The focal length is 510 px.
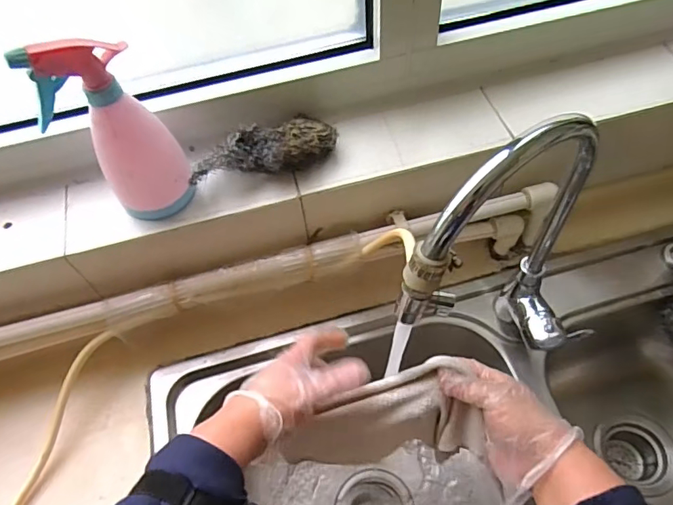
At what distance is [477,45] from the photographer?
23.26 inches

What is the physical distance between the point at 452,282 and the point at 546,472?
1.020 ft

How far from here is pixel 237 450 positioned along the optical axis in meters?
0.39

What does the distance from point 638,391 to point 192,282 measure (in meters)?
0.64

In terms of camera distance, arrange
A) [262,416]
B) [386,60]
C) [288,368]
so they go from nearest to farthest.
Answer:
[262,416]
[288,368]
[386,60]

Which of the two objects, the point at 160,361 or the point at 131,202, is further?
the point at 160,361

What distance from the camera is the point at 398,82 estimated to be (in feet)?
1.93

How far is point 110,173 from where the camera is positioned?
0.48 m

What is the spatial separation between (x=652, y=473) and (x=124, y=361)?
730 mm

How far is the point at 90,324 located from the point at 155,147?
0.716ft

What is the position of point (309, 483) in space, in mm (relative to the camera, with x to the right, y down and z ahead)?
(-38, 327, 717)

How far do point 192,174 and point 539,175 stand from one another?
0.41 m

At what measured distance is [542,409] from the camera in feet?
1.37

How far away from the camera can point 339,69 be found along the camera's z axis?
57.8 cm

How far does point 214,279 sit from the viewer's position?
0.56m

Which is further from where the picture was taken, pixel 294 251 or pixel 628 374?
pixel 628 374

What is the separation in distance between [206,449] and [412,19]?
1.523 feet

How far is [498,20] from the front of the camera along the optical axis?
59.0 centimetres

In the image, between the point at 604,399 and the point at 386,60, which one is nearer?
the point at 386,60

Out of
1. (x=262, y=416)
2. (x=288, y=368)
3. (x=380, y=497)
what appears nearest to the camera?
(x=262, y=416)

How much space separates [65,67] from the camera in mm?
402

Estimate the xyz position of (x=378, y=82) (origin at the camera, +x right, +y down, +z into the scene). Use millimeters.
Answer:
(48, -195, 583)

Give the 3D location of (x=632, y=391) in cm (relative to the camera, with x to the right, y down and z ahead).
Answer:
(42.6, 20.1, 72.8)
